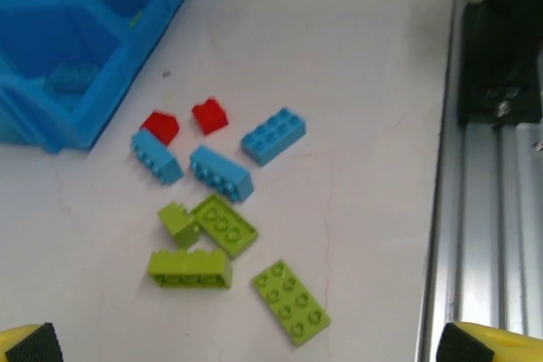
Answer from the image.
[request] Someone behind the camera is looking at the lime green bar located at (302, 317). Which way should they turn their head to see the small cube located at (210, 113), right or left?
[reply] left
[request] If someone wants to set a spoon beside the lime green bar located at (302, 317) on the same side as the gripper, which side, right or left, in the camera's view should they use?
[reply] left
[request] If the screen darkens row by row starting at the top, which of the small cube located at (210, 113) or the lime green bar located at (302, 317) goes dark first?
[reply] the small cube
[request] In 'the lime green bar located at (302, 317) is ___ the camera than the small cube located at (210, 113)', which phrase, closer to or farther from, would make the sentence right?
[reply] closer to
